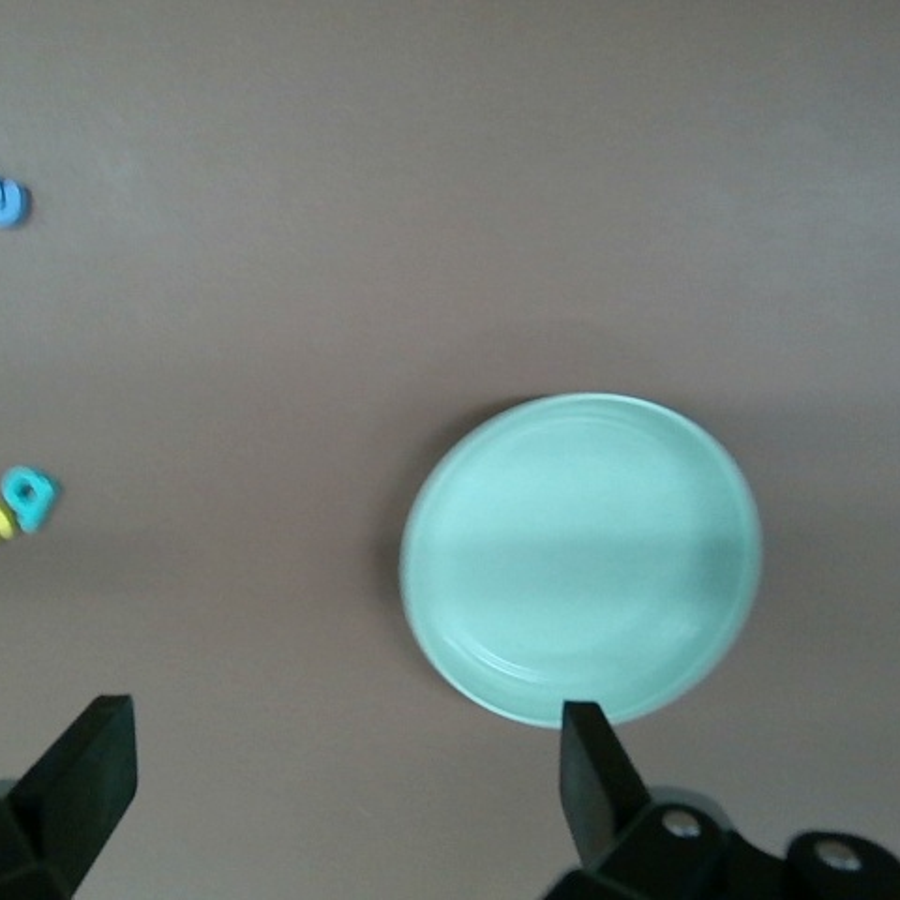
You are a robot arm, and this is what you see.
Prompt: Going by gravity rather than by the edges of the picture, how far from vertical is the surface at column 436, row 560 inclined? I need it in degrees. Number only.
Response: 66

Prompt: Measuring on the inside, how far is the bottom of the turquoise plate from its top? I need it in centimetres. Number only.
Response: 2.0

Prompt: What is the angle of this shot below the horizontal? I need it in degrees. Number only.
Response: 77

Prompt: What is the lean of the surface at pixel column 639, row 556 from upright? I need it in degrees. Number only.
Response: 88

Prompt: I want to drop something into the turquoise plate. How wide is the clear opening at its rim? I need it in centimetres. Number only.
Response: 19.0

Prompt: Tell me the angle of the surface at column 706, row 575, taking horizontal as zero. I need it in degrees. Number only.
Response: 25

